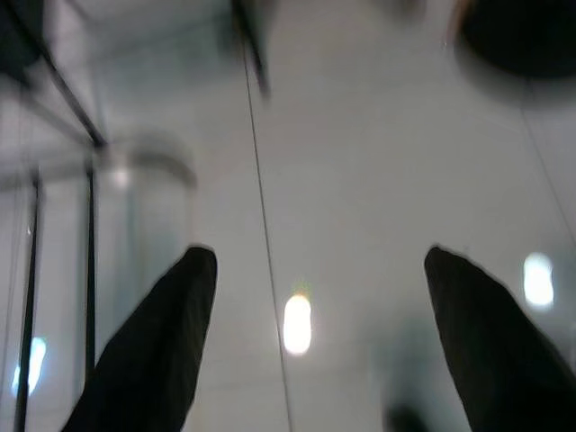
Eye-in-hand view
> Where along the depth axis is point (133, 211), counting from the camera in mm? Number only.
763
> is point (188, 171) behind point (184, 285) depth-wise
Yes
> Point (379, 418) is how far from the camera in mm? Number only.
610
> How far away does point (357, 88) sit from the point where this was shot in mm? Number only.
799
> If I'm looking through this camera, how far away is point (349, 119) in mm? Number only.
787
> 400 mm: is point (233, 62) farther than that from the camera?
Yes
